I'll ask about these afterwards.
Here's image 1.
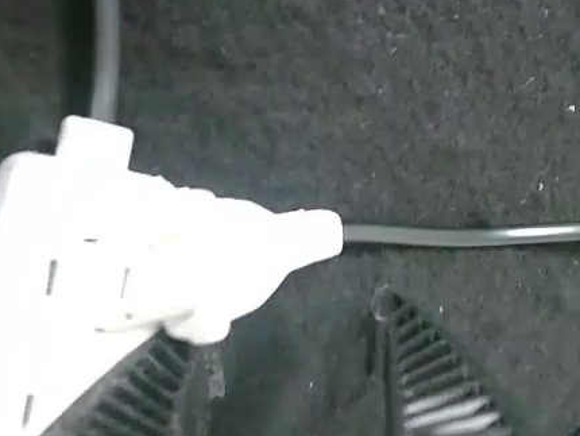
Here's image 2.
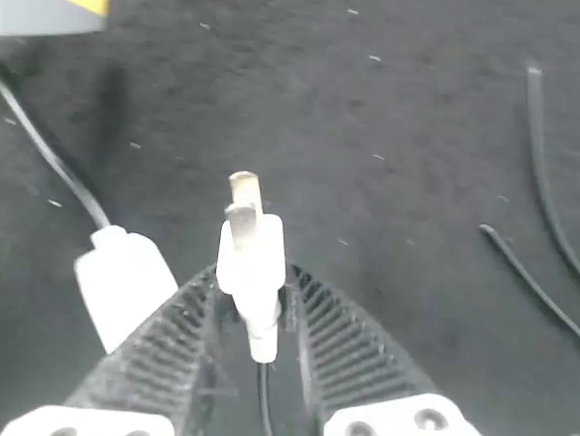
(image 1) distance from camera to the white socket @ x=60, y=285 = 4.0 in.
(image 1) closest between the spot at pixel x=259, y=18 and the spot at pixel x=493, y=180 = The spot at pixel x=259, y=18.
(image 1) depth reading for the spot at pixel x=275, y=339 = 5.5 in.
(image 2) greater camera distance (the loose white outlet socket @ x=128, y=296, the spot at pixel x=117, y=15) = The spot at pixel x=117, y=15.
